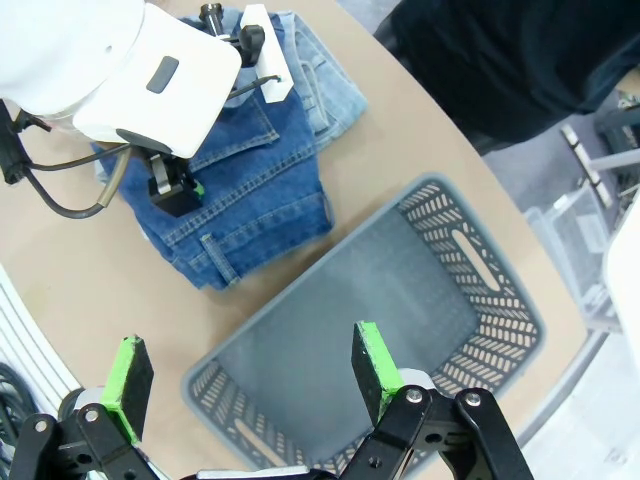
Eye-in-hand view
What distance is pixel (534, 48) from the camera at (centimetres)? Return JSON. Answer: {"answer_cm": 35.7}
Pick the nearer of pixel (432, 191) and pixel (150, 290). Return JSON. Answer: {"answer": "pixel (432, 191)"}
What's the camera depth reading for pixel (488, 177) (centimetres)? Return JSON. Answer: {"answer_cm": 45.3}
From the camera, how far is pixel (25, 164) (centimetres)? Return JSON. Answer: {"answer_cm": 17.7}
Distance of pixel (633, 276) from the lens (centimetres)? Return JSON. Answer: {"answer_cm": 50.5}
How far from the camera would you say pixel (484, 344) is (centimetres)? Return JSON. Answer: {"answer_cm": 39.4}
